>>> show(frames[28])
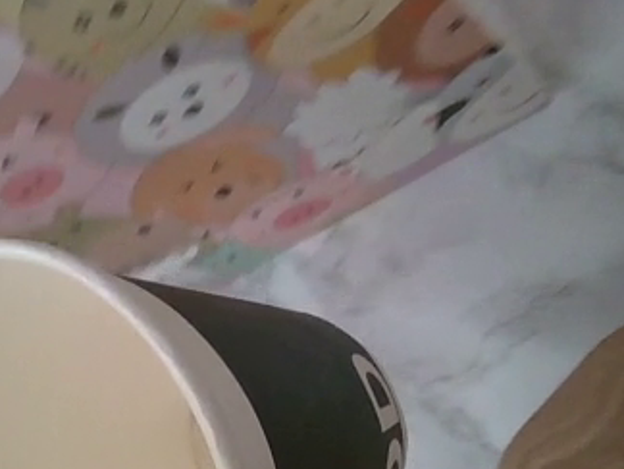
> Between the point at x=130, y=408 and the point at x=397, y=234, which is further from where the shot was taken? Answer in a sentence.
Of the point at x=397, y=234 and the point at x=130, y=408, the more distant from the viewpoint is the point at x=397, y=234.
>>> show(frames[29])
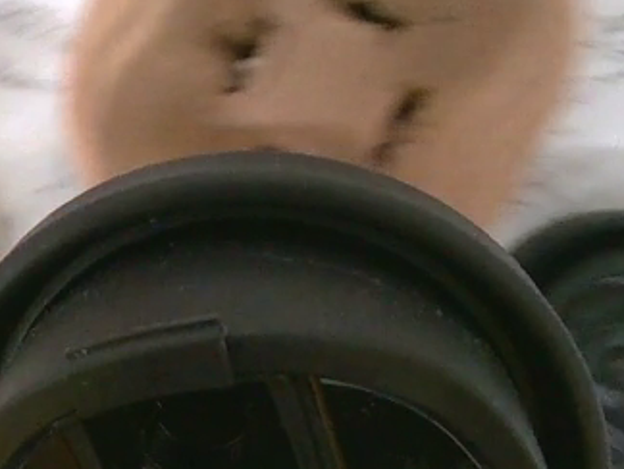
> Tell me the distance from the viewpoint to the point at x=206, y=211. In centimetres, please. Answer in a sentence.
The estimated depth of the point at x=206, y=211 from the camera is 8.8 centimeters.
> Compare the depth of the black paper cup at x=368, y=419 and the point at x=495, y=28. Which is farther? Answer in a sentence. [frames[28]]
For the black paper cup at x=368, y=419 versus the point at x=495, y=28, the deeper object is the point at x=495, y=28.
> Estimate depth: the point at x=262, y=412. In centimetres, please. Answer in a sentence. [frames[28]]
The z-distance from the camera to the point at x=262, y=412 is 10.5 centimeters.
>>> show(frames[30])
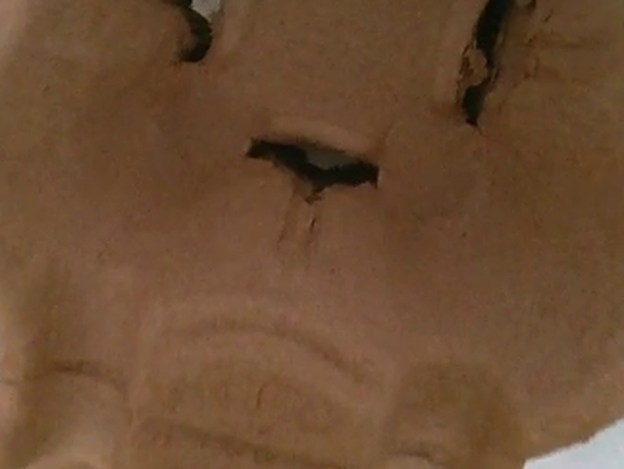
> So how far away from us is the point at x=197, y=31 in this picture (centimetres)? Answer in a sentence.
The point at x=197, y=31 appears at a camera distance of 12.4 centimeters.
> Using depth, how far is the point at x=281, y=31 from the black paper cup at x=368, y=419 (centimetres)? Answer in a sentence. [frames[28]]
The real-world distance between the point at x=281, y=31 and the black paper cup at x=368, y=419 is approximately 14.0 centimeters.
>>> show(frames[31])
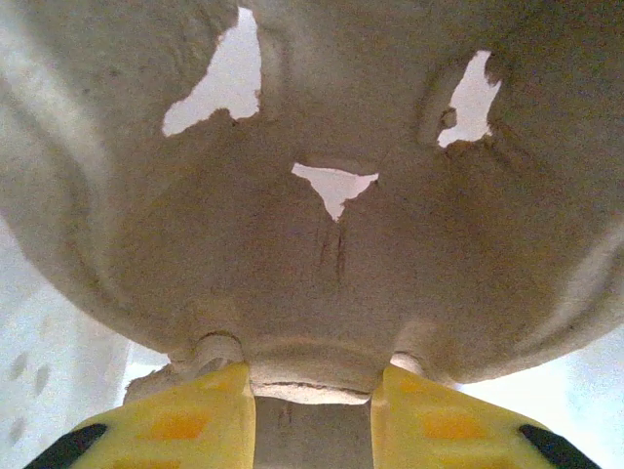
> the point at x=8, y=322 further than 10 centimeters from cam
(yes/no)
Yes
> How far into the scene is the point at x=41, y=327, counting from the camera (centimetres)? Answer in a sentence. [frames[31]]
The camera depth at the point at x=41, y=327 is 21.6 centimeters.
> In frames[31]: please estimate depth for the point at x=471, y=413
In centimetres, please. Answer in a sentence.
Along the camera's viewing axis, the point at x=471, y=413 is 6.9 centimeters out.
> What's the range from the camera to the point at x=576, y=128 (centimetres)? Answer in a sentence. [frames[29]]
The point at x=576, y=128 sits 24.2 centimeters from the camera.
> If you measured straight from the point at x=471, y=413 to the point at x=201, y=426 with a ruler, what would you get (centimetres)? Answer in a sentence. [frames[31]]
A string stretched from the point at x=471, y=413 to the point at x=201, y=426 would measure 4.8 centimeters.
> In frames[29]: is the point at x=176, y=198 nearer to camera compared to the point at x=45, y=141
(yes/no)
Yes
